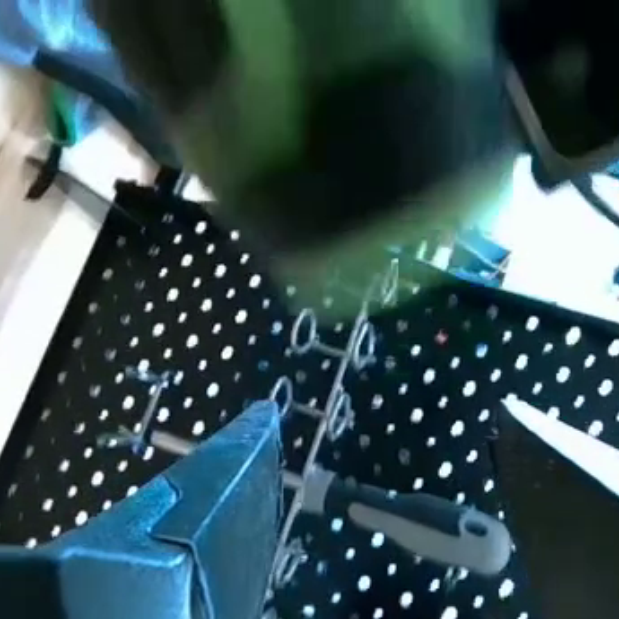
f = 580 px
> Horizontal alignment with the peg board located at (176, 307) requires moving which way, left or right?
left
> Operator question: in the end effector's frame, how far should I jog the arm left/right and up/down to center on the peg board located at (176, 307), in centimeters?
11.6 centimetres left, 6.7 centimetres down
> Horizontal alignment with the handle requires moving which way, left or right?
right
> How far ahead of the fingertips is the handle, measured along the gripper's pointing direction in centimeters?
roughly 12.8 centimetres
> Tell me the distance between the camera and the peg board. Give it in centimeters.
roughly 37.9 centimetres
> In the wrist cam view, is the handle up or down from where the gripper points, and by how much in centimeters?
13.1 centimetres down
